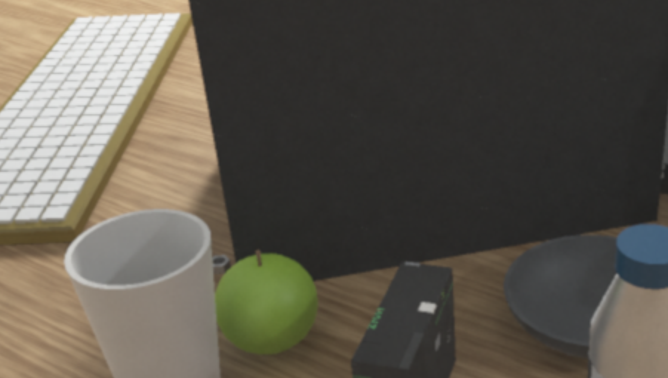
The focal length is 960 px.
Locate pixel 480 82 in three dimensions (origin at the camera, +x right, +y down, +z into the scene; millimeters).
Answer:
(92, -67, 601)

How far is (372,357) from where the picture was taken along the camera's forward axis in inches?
18.75

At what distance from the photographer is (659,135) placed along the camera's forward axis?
64.2cm

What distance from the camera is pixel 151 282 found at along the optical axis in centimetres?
48.5

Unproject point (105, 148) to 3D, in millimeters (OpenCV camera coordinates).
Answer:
(-186, -33, 823)

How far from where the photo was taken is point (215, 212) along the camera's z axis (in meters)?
0.746

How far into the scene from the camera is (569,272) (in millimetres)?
618

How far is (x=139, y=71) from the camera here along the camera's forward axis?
3.118 feet

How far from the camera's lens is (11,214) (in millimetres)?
738

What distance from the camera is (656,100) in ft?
2.058
